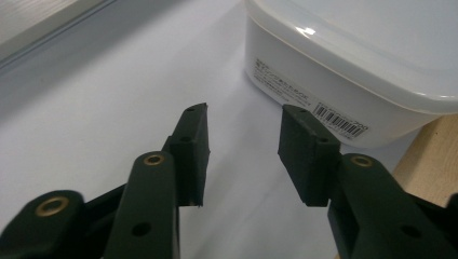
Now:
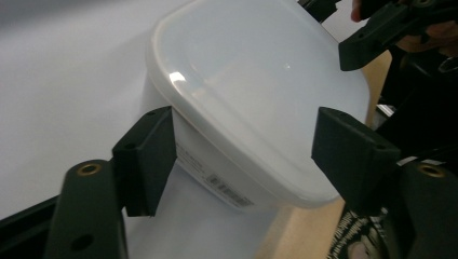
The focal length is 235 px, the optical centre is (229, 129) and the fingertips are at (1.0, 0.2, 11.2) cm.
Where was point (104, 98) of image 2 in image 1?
[218, 62]
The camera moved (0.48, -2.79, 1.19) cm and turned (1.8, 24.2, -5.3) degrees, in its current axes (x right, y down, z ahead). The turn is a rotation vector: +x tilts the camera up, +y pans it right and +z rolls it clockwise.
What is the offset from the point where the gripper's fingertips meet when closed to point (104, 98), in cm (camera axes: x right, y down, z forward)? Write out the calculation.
Same point in image 1: (218, 62)
Lens distortion: small
With the camera's turn undone = (218, 62) rotated by (-1.8, -24.2, 5.3) degrees = (118, 57)
Parallax in y = 57 − 98 = -41 px
Pixels from centre = 57 − 129 = -72 px
Depth = (focal length × move down − pixels from centre × move ahead) / parallax = (235 × (-2.79) − (-72) × 1.19) / (-41) = (-655.65 − (-85.68)) / (-41) = -569.97 / (-41) = 13.9 cm
Right of the camera = (x − centre x) × depth / focal length = (104 − 229) × 13.9 / 235 = -7.4 cm
Down from the camera = (y − centre y) × depth / focal length = (98 − 129) × 13.9 / 235 = -1.8 cm
Offset = (right, down, depth) − fingertips = (-7.4, -1.8, 13.9) − (1.0, 0.2, 11.2) = (-8.4, -2.0, 2.7) cm
If I closed now, would that point be between the fingertips? no
